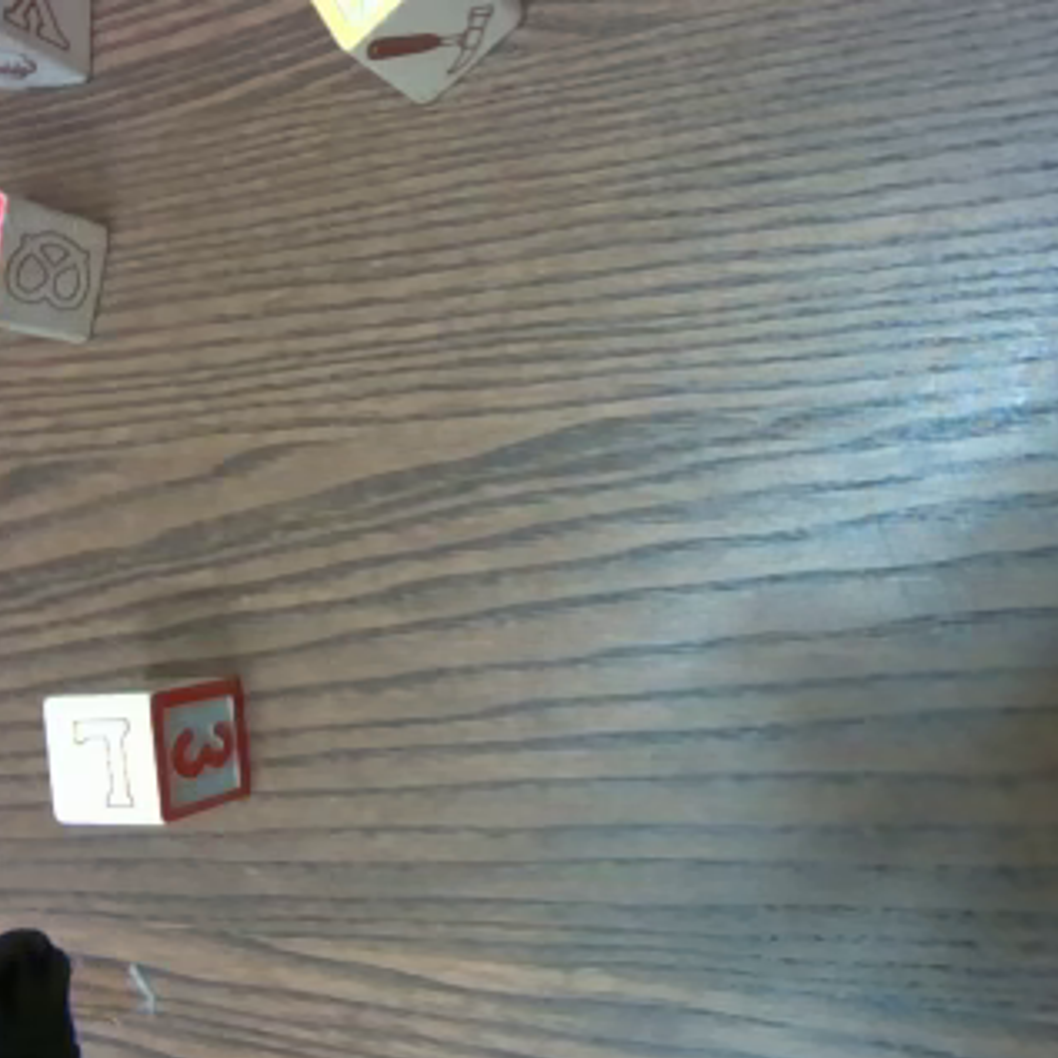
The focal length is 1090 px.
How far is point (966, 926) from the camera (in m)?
0.211
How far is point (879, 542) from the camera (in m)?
0.212
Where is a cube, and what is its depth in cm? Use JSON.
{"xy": [151, 749], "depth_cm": 23.4}
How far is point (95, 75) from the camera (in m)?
0.266
